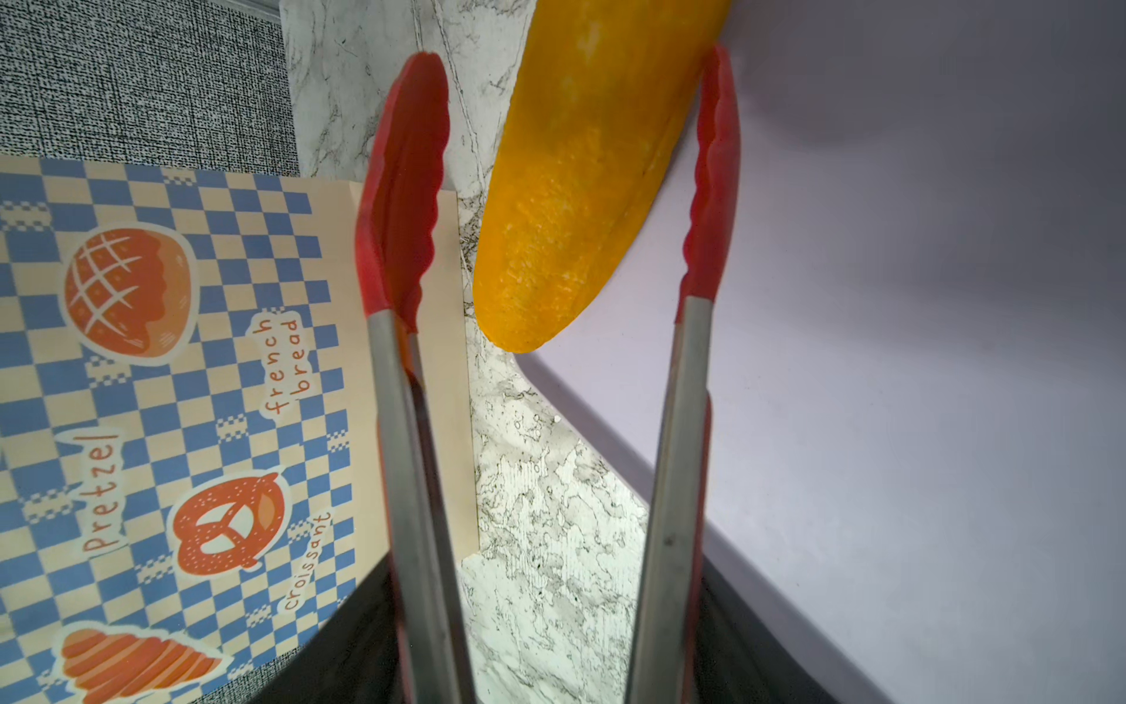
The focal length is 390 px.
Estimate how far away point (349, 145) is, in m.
0.414
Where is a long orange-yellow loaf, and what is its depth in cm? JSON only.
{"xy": [611, 64], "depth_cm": 13.2}
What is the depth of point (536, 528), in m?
0.280
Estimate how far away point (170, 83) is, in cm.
50.0
